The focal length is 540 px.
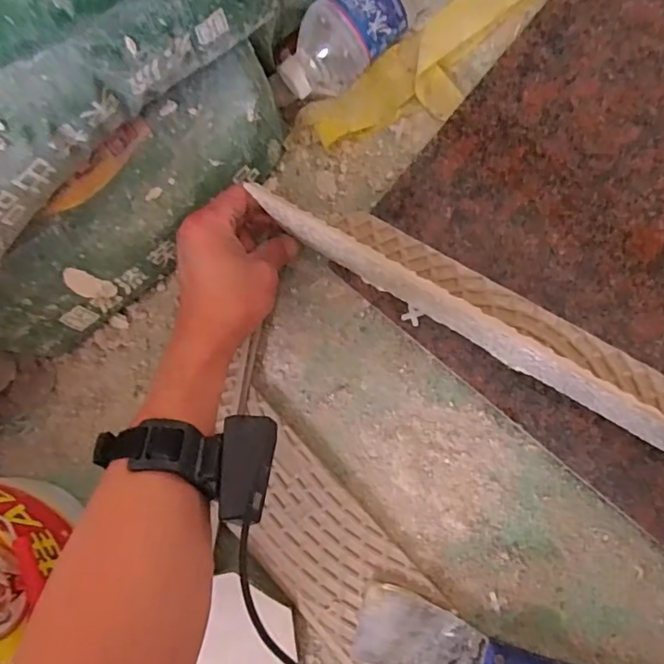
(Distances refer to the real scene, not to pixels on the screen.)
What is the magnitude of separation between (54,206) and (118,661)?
34.2cm

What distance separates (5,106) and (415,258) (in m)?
0.289

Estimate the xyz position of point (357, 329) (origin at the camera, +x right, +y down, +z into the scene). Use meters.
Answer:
(0.025, -0.001, 0.482)

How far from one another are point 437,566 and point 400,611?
0.153ft

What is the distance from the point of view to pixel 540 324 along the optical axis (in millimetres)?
418

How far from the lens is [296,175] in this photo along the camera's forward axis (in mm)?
521

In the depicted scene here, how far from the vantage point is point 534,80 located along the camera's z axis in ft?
1.515

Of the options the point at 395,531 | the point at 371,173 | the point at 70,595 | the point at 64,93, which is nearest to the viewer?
the point at 70,595

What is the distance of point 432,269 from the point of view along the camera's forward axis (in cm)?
44.9

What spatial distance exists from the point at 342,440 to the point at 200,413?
13.6cm

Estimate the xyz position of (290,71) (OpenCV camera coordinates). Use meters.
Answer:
(-0.031, -0.221, 0.488)

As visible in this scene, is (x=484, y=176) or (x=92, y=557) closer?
(x=92, y=557)

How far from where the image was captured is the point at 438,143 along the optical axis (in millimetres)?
472

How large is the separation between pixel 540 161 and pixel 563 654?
0.404 metres

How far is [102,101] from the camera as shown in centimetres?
39.2

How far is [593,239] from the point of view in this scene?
0.428 meters

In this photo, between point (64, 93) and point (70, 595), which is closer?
point (70, 595)

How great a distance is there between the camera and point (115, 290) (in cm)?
49.7

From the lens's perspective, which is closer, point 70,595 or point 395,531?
point 70,595

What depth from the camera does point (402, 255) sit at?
0.458 meters

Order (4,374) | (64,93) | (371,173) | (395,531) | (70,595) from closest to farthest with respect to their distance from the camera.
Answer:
(70,595)
(64,93)
(395,531)
(371,173)
(4,374)

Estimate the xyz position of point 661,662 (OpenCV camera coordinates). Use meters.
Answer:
(0.255, 0.256, 0.370)

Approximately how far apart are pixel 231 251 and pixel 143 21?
0.483ft
